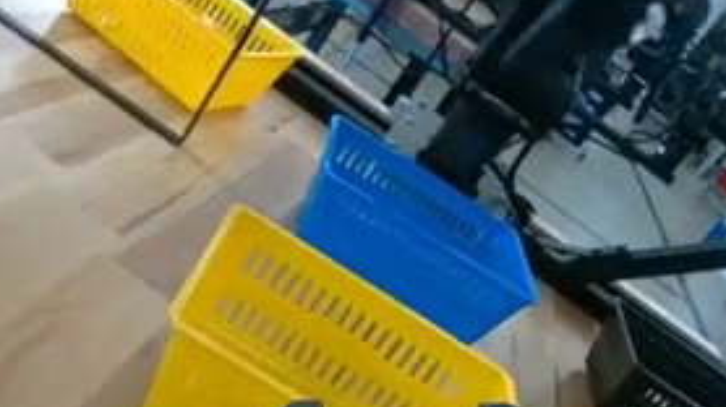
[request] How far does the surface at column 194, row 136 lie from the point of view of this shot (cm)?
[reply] 56.9
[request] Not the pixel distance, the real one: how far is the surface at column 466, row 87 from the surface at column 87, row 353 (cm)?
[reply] 48.4
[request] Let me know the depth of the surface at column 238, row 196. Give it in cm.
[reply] 53.7
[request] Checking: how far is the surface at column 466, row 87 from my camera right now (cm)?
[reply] 74.4
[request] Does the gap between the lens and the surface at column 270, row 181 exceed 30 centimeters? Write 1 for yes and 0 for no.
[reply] 1
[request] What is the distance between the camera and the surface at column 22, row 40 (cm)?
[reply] 53.9
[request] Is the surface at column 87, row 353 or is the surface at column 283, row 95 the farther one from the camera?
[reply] surface at column 283, row 95
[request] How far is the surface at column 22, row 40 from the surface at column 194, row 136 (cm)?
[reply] 12.2
